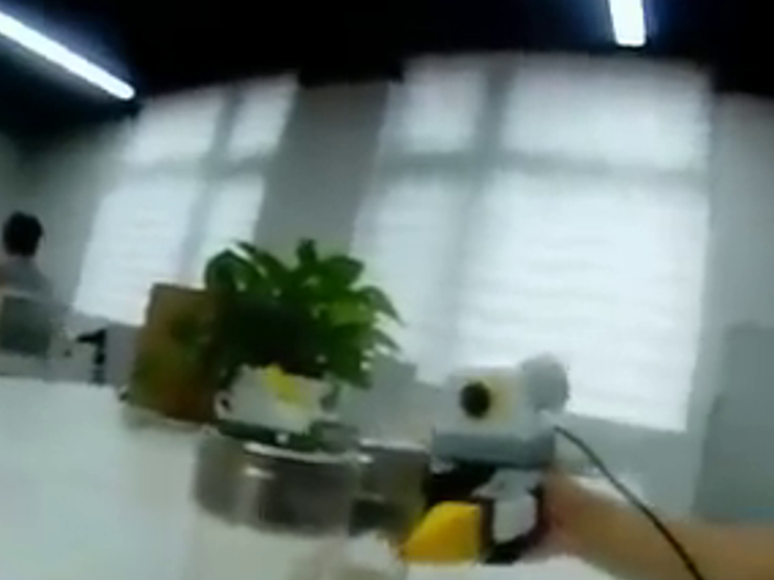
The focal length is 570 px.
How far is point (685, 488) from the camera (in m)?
2.098
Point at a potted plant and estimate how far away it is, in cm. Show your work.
Location: (292, 328)
Endpoints: (206, 311), (372, 364)
Size in the image = sqrt((372 - 206)^2 + (364 - 311)^2) = 174 px
Real size: about 32.0 cm
Distance from the camera = focal length * real size / size in the image = 570 * 32.0 / 174 = 104.8 cm
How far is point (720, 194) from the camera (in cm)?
219.9
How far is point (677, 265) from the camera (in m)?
2.244
